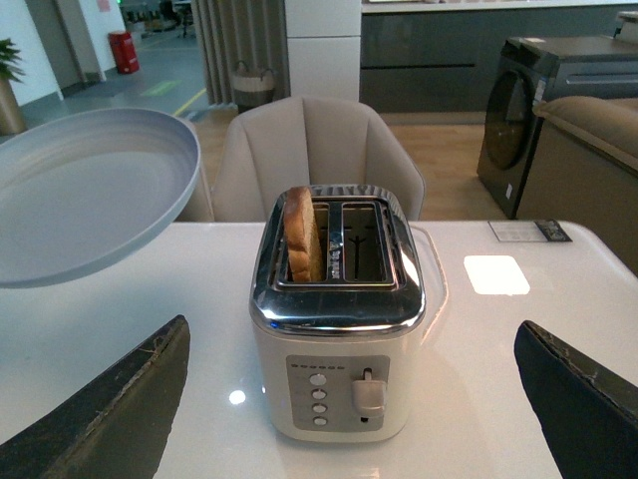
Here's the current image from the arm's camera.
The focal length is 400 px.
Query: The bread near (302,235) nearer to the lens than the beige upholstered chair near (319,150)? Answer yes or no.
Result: Yes
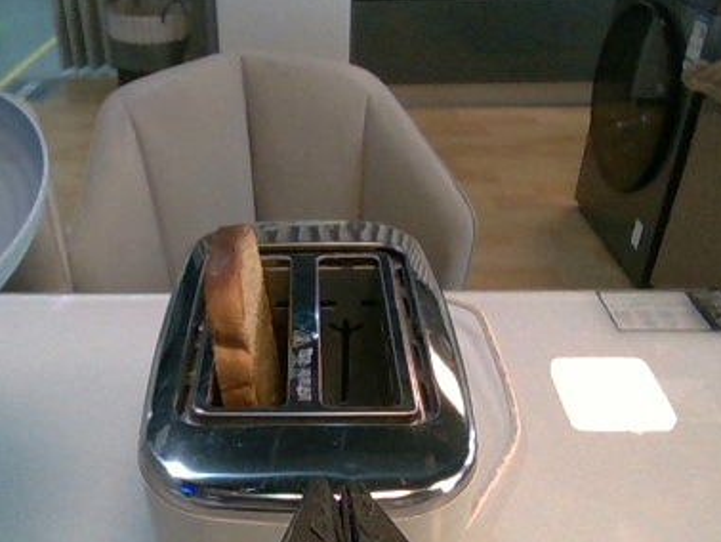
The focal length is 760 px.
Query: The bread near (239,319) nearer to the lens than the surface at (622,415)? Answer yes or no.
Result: Yes
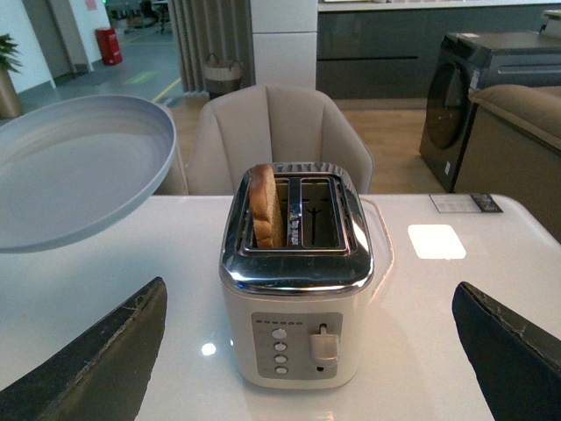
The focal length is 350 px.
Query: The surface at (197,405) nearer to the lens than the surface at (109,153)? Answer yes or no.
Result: No
